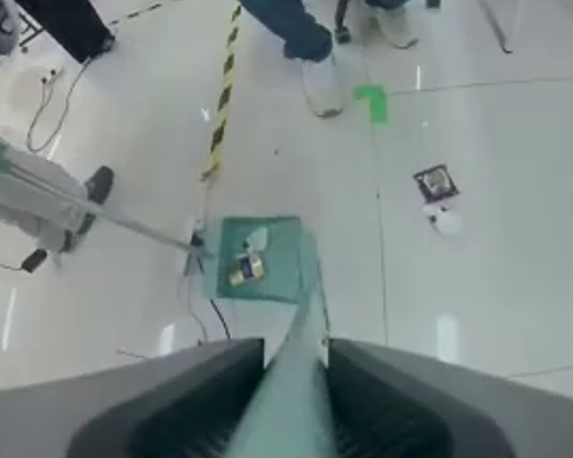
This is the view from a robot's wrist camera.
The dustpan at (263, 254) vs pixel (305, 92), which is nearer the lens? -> The dustpan at (263, 254)
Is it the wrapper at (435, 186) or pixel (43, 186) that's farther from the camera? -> The wrapper at (435, 186)
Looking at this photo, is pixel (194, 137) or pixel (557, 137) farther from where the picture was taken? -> Pixel (194, 137)
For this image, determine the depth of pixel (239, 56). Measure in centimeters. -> Roughly 117.7 cm
